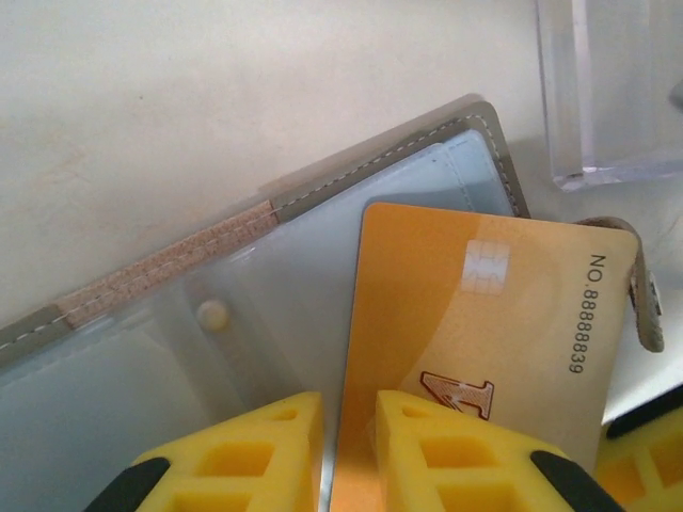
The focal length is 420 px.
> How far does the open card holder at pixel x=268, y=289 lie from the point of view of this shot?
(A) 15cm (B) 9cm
B
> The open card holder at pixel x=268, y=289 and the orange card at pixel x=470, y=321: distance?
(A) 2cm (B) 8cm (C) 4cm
C
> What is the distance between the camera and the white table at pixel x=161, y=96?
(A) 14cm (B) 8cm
B
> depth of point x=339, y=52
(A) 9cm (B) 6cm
A
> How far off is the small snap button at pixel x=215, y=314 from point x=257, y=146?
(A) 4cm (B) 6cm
A
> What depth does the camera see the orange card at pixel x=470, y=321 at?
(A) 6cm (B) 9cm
B
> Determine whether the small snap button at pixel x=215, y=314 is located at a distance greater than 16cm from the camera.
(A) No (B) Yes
A
